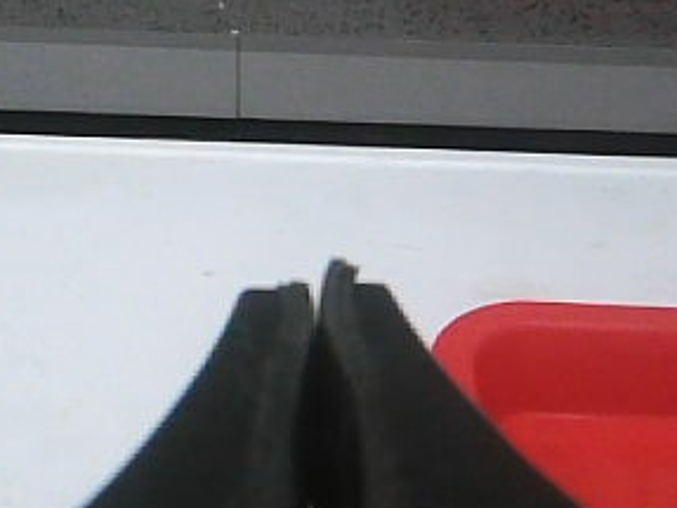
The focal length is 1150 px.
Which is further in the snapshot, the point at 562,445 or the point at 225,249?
the point at 225,249

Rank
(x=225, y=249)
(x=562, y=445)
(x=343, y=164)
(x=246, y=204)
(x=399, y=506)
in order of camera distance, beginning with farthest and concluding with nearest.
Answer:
(x=343, y=164) → (x=246, y=204) → (x=225, y=249) → (x=562, y=445) → (x=399, y=506)

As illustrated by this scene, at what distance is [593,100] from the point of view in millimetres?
561

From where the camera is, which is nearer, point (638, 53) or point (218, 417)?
point (218, 417)

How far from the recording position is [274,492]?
0.084 metres

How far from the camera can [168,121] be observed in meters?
0.573

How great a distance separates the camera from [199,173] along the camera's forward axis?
21.25 inches

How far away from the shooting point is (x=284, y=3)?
20.63 inches

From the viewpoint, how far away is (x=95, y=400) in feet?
1.319

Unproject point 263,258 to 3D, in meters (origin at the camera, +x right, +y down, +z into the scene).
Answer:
(-0.031, 0.002, 0.481)

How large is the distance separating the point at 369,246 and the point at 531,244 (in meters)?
0.069

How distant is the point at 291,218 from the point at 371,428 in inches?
16.51

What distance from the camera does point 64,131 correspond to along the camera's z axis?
0.572 meters

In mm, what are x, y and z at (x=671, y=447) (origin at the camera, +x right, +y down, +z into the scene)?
(107, 61, 391)

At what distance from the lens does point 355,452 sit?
0.092 metres

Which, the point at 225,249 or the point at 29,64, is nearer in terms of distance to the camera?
the point at 225,249

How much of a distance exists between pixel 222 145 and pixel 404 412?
0.477 m

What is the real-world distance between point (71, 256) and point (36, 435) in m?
0.107

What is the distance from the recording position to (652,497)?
37.2 centimetres

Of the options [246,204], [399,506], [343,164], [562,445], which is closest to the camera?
[399,506]

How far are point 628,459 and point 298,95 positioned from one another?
0.253m

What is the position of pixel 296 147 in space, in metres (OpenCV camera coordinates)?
(-0.021, -0.051, 0.562)
